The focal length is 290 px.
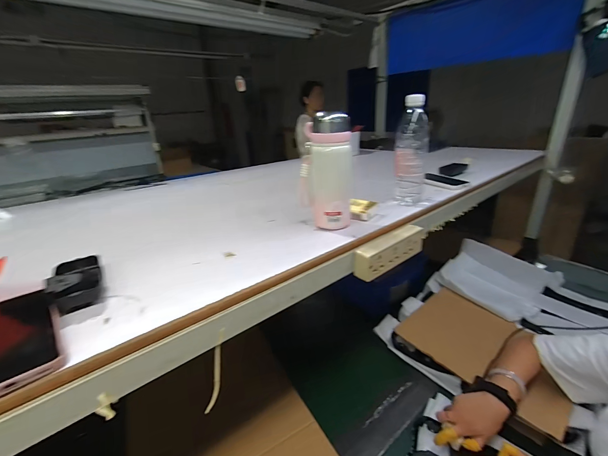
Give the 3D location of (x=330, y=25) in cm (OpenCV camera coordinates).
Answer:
(15.3, -117.8, 167.0)

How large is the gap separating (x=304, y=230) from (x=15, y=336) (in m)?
0.438

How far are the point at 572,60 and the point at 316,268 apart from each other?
141.6 centimetres

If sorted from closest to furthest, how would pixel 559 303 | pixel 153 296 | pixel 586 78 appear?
pixel 153 296, pixel 559 303, pixel 586 78

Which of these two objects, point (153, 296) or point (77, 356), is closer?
point (77, 356)

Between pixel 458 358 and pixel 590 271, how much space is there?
125.5 cm

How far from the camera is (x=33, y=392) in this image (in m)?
0.245

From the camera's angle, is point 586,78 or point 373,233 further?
point 586,78

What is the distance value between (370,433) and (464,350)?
0.318 metres

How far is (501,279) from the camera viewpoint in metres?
0.987

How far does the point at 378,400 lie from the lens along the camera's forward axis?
701 millimetres

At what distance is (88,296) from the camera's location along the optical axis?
1.117 feet

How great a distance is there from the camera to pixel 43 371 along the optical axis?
256 mm

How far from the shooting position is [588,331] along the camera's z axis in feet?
2.288

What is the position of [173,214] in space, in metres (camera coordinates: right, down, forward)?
(-0.392, -0.041, 0.863)

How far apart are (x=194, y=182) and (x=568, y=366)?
112.0 cm

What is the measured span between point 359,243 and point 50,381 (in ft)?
1.369

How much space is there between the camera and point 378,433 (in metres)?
0.655

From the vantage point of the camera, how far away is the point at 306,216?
590 mm

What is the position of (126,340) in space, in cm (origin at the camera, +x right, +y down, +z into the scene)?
(-18.2, 11.6, 29.5)

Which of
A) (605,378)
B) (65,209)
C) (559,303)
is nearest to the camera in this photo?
(605,378)

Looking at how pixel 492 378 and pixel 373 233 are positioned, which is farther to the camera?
pixel 492 378

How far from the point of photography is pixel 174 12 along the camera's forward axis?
1.236m
